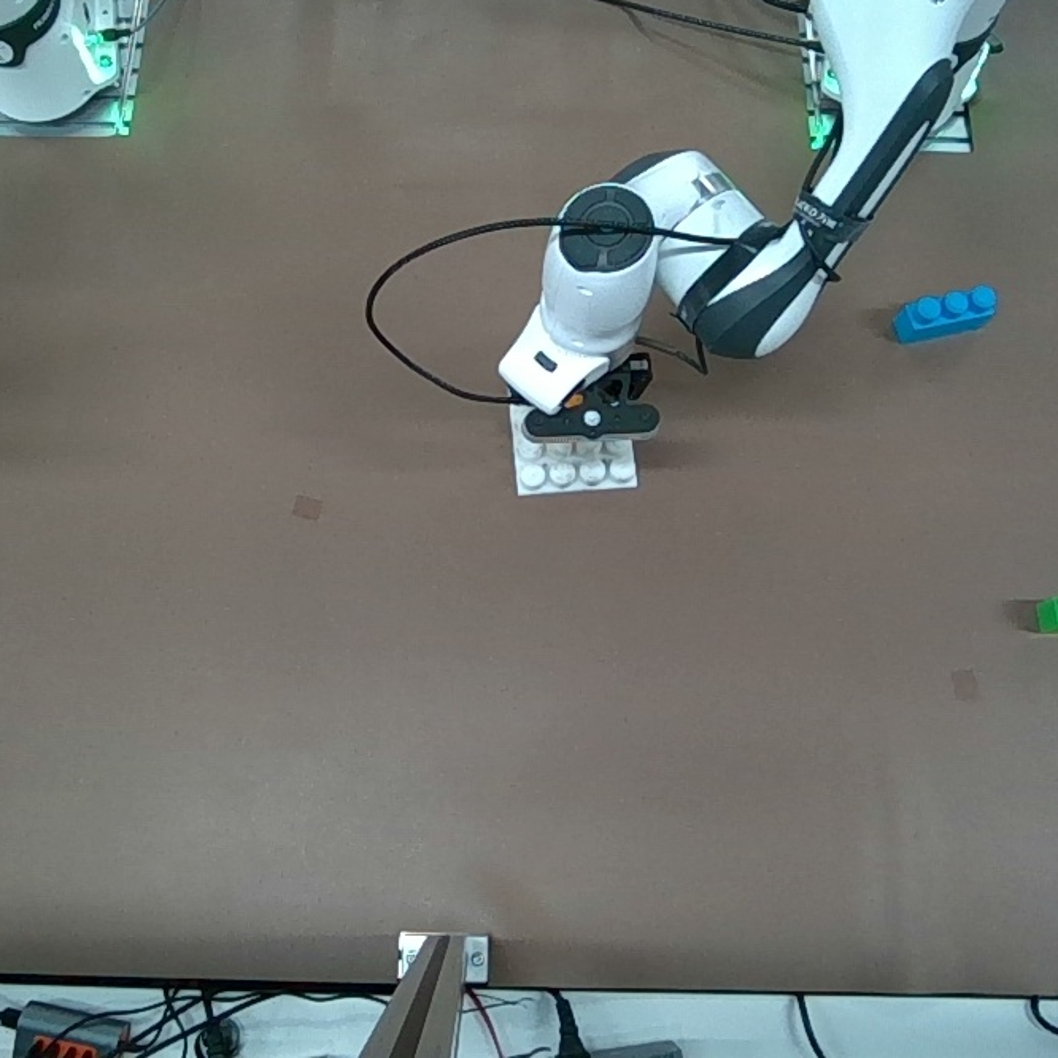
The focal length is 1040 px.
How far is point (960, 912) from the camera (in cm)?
97.7
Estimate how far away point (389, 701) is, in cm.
104.4
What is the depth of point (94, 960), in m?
0.964
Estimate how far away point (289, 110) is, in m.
1.275
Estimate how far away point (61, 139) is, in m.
1.266
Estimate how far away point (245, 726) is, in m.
1.037
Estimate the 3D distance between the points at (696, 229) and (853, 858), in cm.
61.9
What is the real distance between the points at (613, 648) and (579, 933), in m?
0.272
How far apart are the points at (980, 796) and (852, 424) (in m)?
0.399
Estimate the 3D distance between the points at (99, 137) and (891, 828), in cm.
117.0
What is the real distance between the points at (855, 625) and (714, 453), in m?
0.230
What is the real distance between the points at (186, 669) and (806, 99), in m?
0.993
